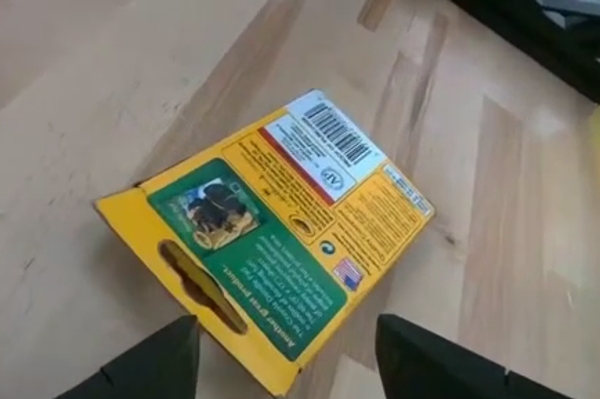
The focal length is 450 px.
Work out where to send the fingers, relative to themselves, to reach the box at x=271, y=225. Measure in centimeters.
0.4 cm to the left / 1.9 cm up / 2.7 cm forward

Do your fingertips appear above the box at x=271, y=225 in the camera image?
no

